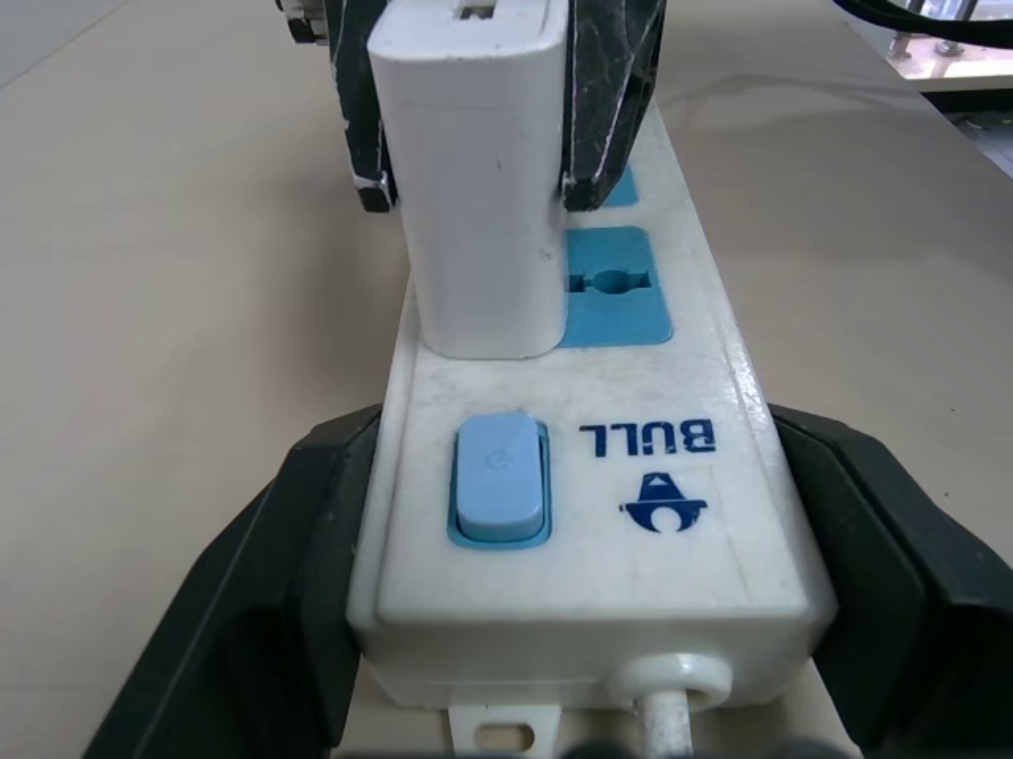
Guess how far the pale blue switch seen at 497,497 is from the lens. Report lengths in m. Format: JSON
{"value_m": 0.075}
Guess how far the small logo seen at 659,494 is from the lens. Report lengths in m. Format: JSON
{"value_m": 0.078}
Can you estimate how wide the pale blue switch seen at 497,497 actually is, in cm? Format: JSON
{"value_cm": 1.1}
